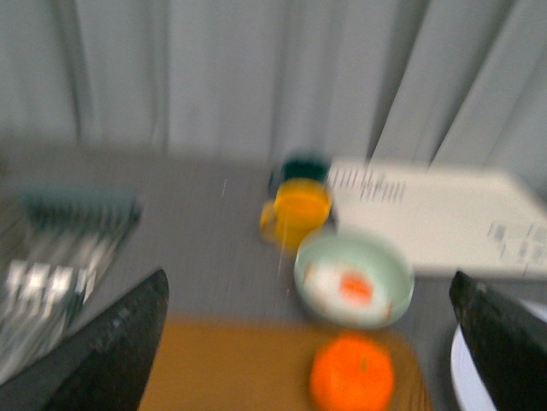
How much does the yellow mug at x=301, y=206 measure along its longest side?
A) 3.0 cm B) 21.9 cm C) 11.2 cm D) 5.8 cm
C)
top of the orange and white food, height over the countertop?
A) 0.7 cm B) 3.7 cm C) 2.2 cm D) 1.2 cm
B)
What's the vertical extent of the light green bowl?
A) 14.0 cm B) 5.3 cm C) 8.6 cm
B)
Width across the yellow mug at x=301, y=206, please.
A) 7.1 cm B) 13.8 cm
A)
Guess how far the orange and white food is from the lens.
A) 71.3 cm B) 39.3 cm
B)
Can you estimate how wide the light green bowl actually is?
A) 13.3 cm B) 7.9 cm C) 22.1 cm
A)
